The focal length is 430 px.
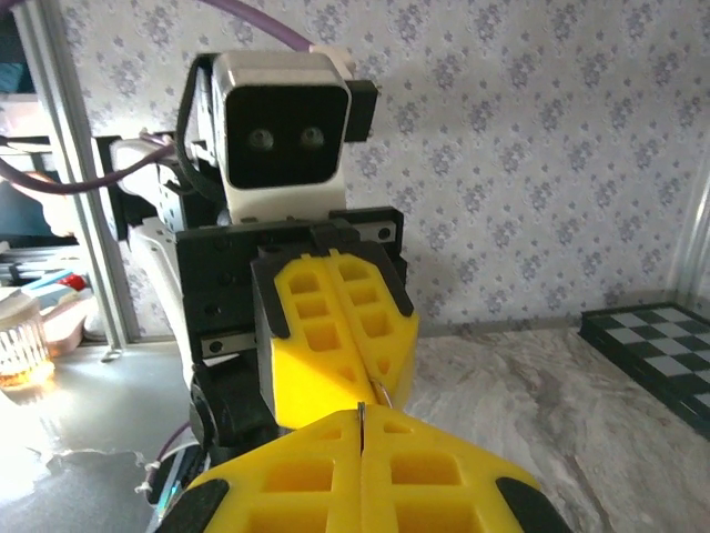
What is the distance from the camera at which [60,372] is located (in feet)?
2.199

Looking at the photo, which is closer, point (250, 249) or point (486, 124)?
point (250, 249)

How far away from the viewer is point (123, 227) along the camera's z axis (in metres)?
0.485

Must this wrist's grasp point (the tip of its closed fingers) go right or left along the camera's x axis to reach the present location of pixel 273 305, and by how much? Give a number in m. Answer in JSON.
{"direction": "left", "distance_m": 0.028}

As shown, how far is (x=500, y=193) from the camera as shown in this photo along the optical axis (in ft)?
2.363

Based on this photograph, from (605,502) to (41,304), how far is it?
933mm

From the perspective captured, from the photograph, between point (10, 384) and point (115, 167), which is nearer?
point (115, 167)

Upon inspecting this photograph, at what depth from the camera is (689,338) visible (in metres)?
0.647

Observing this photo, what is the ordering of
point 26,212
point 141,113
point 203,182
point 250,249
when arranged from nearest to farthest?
point 250,249, point 203,182, point 141,113, point 26,212

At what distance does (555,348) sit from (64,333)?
811 millimetres

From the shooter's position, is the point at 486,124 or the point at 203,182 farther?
the point at 486,124

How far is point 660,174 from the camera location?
73.1cm

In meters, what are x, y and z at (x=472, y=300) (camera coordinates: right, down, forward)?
(0.211, 0.061, 0.793)

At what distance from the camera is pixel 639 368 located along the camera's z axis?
0.603 metres

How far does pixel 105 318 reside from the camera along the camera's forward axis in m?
0.716

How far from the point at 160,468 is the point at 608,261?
78.5cm

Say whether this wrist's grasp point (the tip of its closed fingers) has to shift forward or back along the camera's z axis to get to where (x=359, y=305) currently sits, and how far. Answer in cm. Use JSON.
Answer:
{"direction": "forward", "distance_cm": 5.3}

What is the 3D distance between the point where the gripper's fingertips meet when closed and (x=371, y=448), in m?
0.021

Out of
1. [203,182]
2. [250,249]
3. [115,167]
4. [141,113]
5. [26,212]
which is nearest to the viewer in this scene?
[250,249]

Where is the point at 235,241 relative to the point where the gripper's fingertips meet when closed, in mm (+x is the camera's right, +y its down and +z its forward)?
(-48, -45, 75)

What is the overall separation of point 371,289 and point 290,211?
5.9cm

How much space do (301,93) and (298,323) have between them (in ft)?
0.241

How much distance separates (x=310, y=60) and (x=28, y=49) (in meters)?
0.620

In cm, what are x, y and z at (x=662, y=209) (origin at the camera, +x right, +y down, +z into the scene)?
(54.0, -10.2, 75.6)

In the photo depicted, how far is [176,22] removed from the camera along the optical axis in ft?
1.932

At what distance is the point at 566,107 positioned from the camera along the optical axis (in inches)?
26.60

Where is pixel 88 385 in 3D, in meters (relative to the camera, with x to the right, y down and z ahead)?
(-0.398, 0.176, 0.636)
